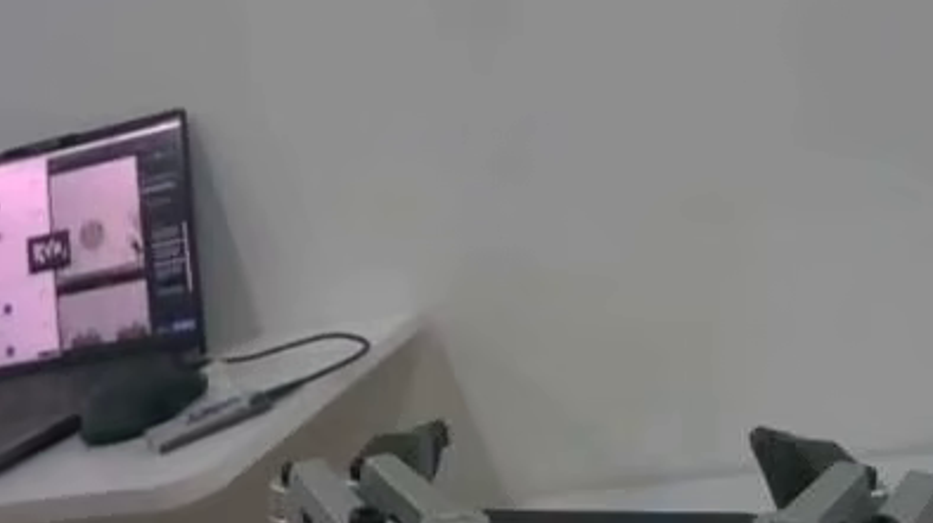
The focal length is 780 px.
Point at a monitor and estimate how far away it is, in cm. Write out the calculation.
Position in the image: (55, 223)
Edge pixels: (41, 146), (68, 359)
Apparent span = sqrt((68 - 41)^2 + (359 - 146)^2) = 215 px
Real span ≈ 23.8 cm
Distance from the camera = focal length * real span / apparent span = 780 * 23.8 / 215 = 86.3 cm
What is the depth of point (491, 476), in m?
0.795
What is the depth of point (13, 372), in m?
0.833
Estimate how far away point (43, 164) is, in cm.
85.1
